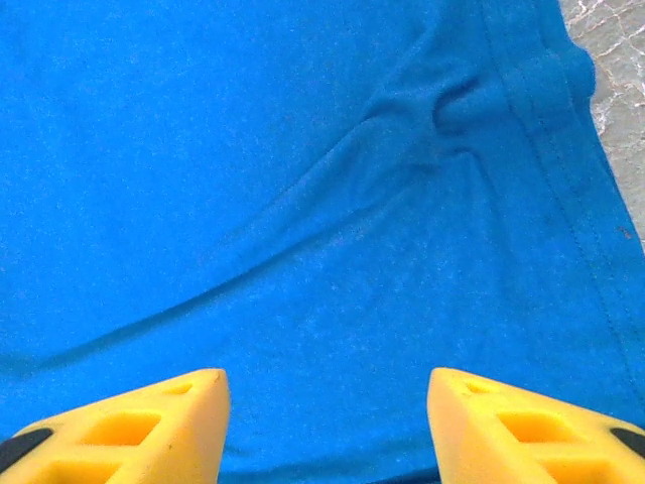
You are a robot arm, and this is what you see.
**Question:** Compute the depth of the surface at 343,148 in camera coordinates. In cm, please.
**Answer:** Roughly 18 centimeters

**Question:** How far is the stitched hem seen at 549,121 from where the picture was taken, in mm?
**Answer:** Roughly 155 millimeters

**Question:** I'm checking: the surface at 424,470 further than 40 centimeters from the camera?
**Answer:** Nope

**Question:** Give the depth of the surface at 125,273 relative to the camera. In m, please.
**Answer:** Roughly 0.22 meters

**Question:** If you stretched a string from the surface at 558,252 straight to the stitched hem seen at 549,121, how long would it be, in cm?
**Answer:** Roughly 5 centimeters

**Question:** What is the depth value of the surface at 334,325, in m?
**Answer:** Roughly 0.18 meters

